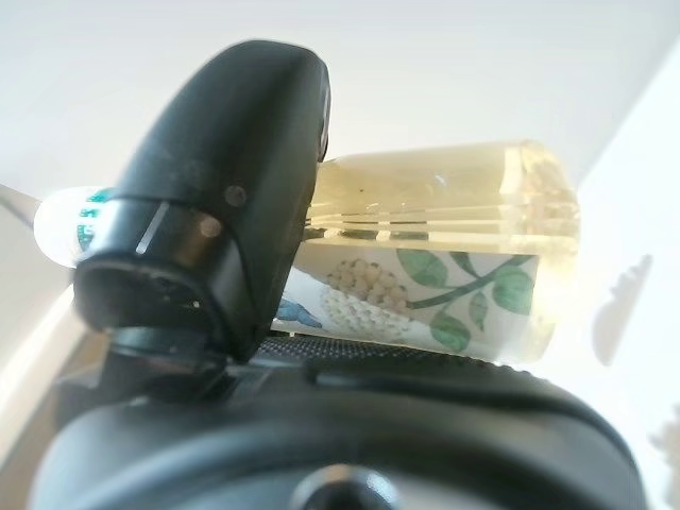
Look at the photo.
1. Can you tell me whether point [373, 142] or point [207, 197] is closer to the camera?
The closer one is point [207, 197].
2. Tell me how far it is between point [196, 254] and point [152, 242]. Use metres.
About 0.007m, straight-line.
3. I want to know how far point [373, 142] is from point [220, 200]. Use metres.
I'd say 0.273m.
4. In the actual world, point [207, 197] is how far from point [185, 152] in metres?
About 0.010m, straight-line.
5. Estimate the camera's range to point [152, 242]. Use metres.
Close to 0.052m.
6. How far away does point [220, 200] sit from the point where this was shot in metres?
It's 0.056m away.
